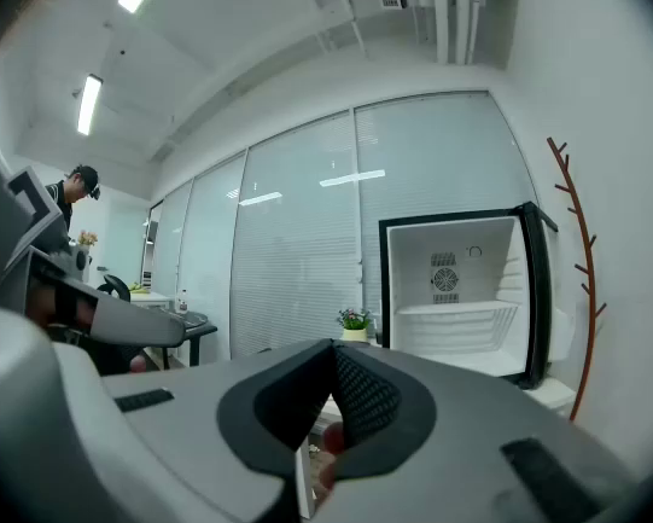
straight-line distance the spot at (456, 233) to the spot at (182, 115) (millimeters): 3796
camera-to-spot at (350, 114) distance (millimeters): 1144
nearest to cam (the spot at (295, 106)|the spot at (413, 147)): spot at (413, 147)
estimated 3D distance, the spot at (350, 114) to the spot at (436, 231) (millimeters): 1249
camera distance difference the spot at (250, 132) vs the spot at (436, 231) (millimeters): 1113
